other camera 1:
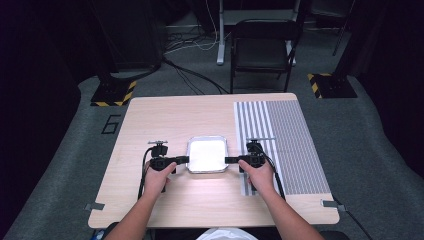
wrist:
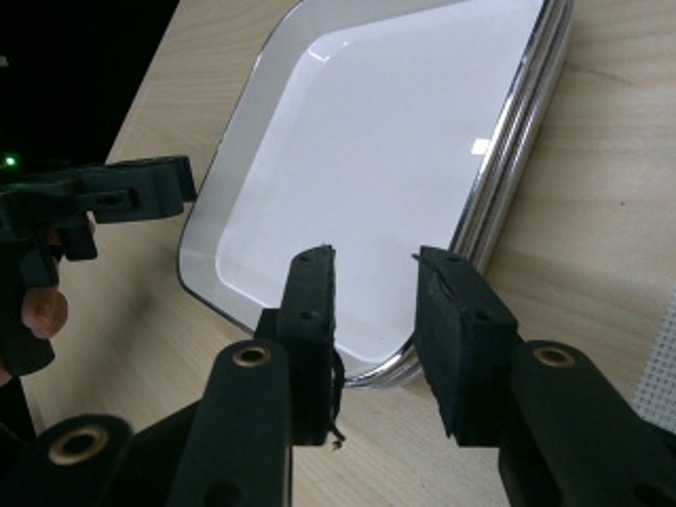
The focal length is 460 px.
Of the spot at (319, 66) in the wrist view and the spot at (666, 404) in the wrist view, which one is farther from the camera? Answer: The spot at (319, 66) in the wrist view
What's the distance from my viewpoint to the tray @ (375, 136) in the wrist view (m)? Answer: 0.192 metres
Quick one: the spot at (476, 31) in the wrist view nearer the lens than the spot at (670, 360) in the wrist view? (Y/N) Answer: N
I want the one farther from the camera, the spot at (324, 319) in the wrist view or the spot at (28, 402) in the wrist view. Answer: The spot at (28, 402) in the wrist view
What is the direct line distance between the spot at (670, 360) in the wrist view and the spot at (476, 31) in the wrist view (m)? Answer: 0.128 metres
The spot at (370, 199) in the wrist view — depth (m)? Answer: 0.182 metres
